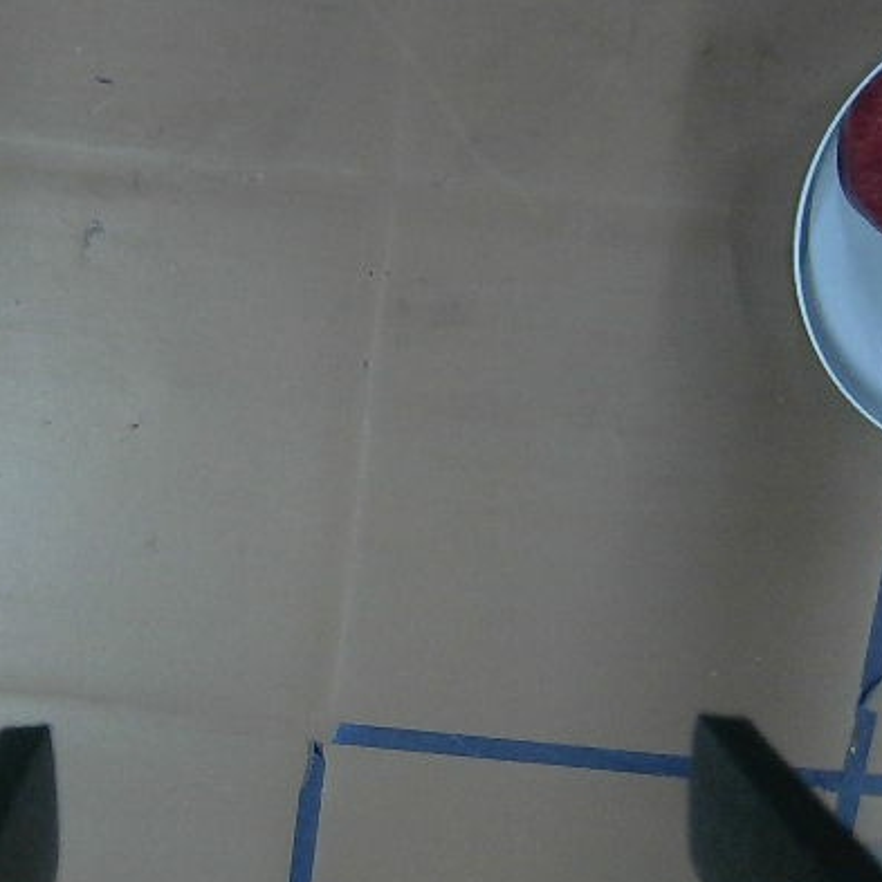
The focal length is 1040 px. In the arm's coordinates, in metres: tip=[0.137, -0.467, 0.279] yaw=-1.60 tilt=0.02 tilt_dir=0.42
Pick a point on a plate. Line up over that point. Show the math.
Plate: pixel (856, 281)
Where the gripper would land: (331, 458)
Offset right in the image ≈ 0.209 m
Offset up in the image ≈ 0.069 m
Image right, in the arm's axes = (cos(yaw), sin(yaw)) = (cos(-1.60), sin(-1.60)) = (-0.029, -1.000)
Image up, in the arm's axes = (-sin(yaw), cos(yaw)) = (1.000, -0.029)
Move = offset right × image right + offset up × image up = 0.209 × (-0.029, -1.000) + 0.069 × (1.000, -0.029) = (0.063, -0.211) m
New position = tip + move = (0.137, -0.467) + (0.063, -0.211) = (0.200, -0.678) m
Distance to move = √(0.063² + (-0.211)²) = 0.220 m
Lined up already (within 0.02 m)? 0.220 ≥ 0.02, so no
